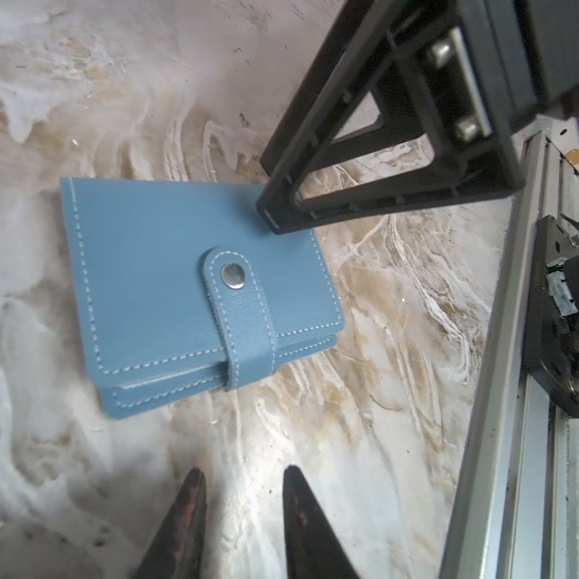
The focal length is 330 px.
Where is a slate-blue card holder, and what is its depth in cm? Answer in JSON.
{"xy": [180, 334], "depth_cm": 10.8}
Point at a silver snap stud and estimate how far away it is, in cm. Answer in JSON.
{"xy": [232, 272], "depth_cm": 12.2}
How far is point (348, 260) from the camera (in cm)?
18.5
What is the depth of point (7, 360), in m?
0.10
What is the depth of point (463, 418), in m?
0.18
